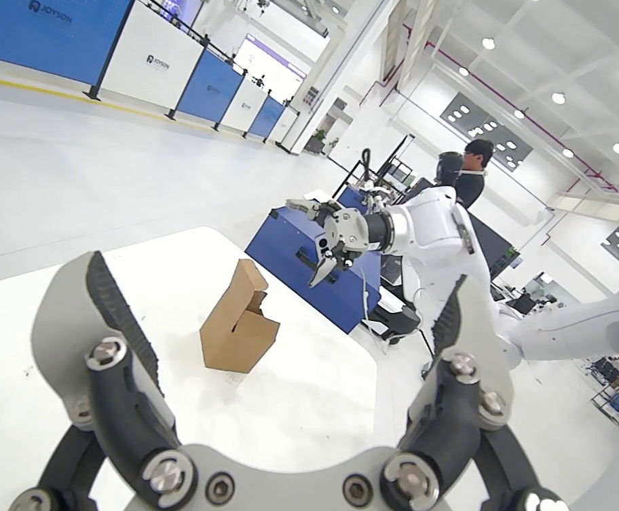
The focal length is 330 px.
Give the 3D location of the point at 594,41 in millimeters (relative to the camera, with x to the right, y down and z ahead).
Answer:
(3444, -2586, 3863)

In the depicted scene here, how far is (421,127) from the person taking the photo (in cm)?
679.2

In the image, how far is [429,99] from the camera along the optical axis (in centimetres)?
679.0

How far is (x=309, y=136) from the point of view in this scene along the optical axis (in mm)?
6352

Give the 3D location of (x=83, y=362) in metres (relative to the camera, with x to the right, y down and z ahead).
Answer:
(-0.057, 0.027, 0.075)

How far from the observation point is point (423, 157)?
6848mm

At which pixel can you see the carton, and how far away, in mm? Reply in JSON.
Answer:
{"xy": [237, 325], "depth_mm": 459}

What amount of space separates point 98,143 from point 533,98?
22.630 feet

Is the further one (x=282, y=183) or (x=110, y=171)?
(x=282, y=183)

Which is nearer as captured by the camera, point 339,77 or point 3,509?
point 3,509

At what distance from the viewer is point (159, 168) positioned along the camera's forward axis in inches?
111.57

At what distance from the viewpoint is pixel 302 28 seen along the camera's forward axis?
237.89 inches

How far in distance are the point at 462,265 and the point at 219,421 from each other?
423 millimetres

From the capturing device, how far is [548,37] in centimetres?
435.1

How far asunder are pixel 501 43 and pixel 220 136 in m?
4.691

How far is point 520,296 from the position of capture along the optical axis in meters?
6.073

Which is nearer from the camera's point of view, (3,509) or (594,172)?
(3,509)

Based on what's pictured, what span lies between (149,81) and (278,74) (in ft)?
10.297
